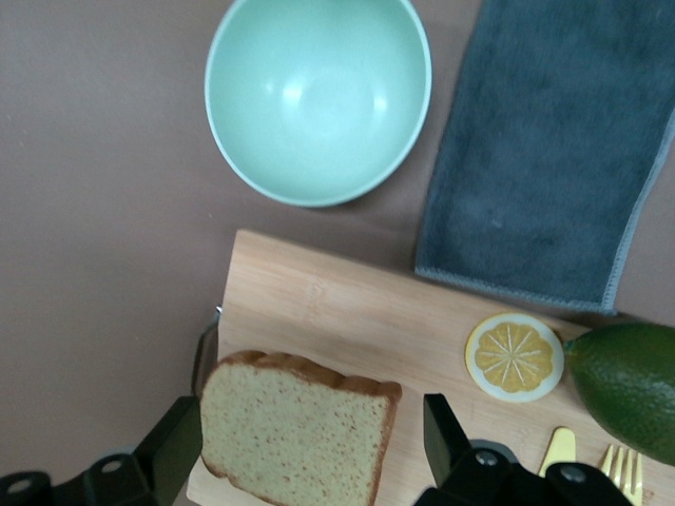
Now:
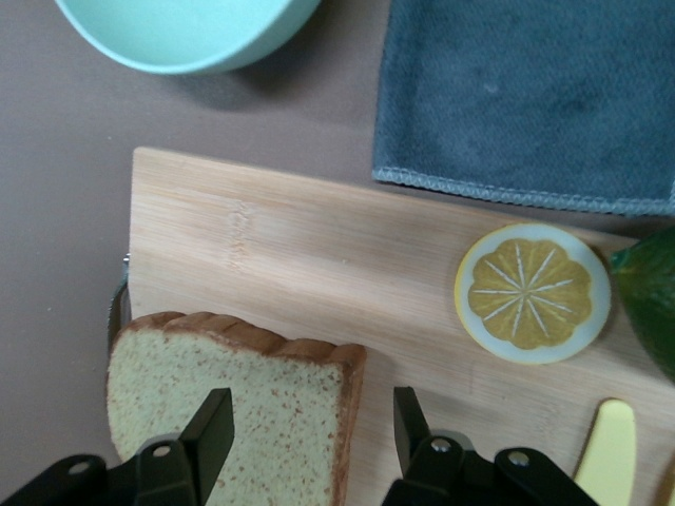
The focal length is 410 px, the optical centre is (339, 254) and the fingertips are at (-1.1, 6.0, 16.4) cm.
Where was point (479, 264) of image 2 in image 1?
[483, 335]
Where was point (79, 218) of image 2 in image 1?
[177, 272]
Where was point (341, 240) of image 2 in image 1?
[390, 311]
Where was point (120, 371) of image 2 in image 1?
[213, 393]
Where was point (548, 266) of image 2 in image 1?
[527, 340]
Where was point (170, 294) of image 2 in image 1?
[253, 337]
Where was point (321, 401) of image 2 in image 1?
[370, 421]
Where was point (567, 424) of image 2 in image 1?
[534, 442]
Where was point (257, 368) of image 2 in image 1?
[326, 397]
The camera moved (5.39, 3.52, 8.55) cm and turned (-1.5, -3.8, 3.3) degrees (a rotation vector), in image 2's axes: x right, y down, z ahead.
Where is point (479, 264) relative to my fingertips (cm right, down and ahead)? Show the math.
Match in image 1: (483, 335)
Lens distortion: small
Without the rotation = (483, 335) rotated by (1.5, 3.8, -3.3) degrees = (518, 317)
Parallax in y = 317 − 264 = 53 px
Pixels from centre = 317 − 254 = 63 px
Depth = (focal length × move down − pixels from centre × move ahead) ÷ parallax = (410 × 3.52 − 63 × 8.55) ÷ 53 = (1443.2 − 538.65) ÷ 53 = 904.55 ÷ 53 = 17.1 cm
Right of the camera = (x − centre x) × depth ÷ focal length = (479 − 339) × 17.1 ÷ 410 = 5.8 cm
Down from the camera = (y − centre y) × depth ÷ focal length = (264 − 254) × 17.1 ÷ 410 = 0.4 cm
From the fingertips = (right, down, depth) − fingertips = (5.8, 0.4, 17.1) − (-1.1, 6.0, 16.4) = (6.9, -5.6, 0.7) cm
Between the fingers? no
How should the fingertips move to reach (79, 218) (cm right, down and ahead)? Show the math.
Match in image 1: (177, 272)
Lens distortion: small
Without the rotation = (177, 272) rotated by (1.5, 3.8, -3.3) degrees = (209, 269)
Parallax in x = 209 − 79 = 130 px
Pixels from centre = 209 − 339 = -130 px
Depth = (focal length × move right − pixels from centre × move ahead) ÷ parallax = (410 × 5.39 − (-130) × 8.55) ÷ 130 = (2209.9 − (-1111.5)) ÷ 130 = 3321.4 ÷ 130 = 25.5 cm
Right of the camera ≈ -16.4 cm
Down from the camera ≈ -2.3 cm
From the fingertips = (right, down, depth) − fingertips = (-16.4, -2.3, 25.5) − (-1.1, 6.0, 16.4) = (-15.3, -8.3, 9.1) cm
Between the fingers? no
